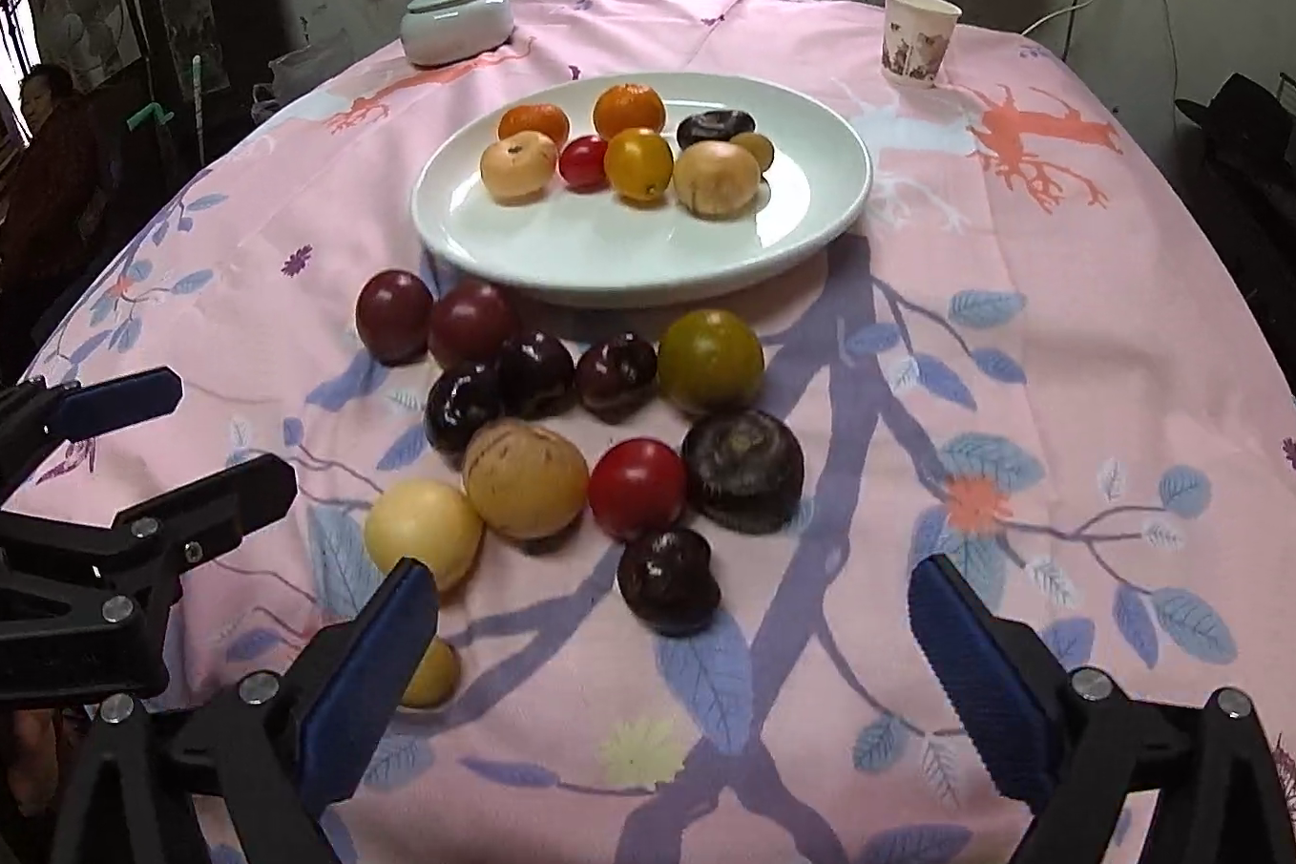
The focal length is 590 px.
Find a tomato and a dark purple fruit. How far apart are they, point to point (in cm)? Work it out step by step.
Tomato: at (638, 483), depth ≈ 17.8 cm
Dark purple fruit: at (671, 591), depth ≈ 16.1 cm
Offset across the image ≈ 3.1 cm
Depth offset = 17.8 - 16.1 = 1.7 cm
Distance = √(offset across the image² + depth offset²) = √(3.1² + 1.7²) = 3.5 cm
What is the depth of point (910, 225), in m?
0.302
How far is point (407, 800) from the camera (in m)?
0.112
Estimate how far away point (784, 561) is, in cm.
18.6
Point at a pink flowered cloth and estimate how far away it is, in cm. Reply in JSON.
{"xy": [1026, 375], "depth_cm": 22.9}
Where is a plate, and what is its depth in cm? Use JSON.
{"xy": [565, 246], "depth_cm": 29.2}
